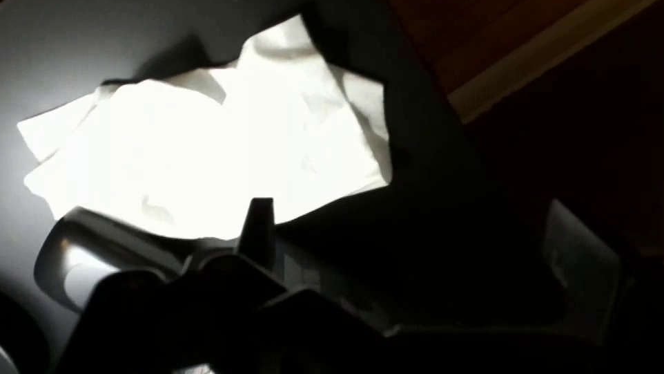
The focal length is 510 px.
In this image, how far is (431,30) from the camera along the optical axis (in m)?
0.927

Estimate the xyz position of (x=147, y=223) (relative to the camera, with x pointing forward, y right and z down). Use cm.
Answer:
(29.9, -11.0, 2.2)

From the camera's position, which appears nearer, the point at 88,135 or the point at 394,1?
the point at 88,135

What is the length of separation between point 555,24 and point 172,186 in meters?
0.868

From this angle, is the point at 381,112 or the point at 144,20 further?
the point at 381,112

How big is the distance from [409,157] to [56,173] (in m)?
0.204

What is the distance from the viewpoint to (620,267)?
0.128 m

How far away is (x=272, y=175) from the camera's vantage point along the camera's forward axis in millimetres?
293

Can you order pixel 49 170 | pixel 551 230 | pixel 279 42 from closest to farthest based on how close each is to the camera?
pixel 551 230
pixel 279 42
pixel 49 170

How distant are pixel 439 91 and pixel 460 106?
0.684 meters

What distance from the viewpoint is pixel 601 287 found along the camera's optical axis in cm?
13.5

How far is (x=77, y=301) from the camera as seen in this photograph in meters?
0.295

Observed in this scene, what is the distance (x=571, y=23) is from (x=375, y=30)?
787 millimetres

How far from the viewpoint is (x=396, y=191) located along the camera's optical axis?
1.028ft

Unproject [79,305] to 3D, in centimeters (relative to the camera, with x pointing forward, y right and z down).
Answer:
(29.6, -14.9, 7.0)

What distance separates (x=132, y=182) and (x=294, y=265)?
0.107m

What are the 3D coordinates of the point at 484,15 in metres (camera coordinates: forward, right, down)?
(0.923, 0.277, -0.313)

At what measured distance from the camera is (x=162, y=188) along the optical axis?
0.292 meters

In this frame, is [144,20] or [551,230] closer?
[551,230]

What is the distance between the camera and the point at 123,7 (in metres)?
0.256

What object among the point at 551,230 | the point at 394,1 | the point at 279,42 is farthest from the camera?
the point at 394,1

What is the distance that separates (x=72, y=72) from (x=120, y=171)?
0.059 m

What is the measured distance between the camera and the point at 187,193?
0.295 meters
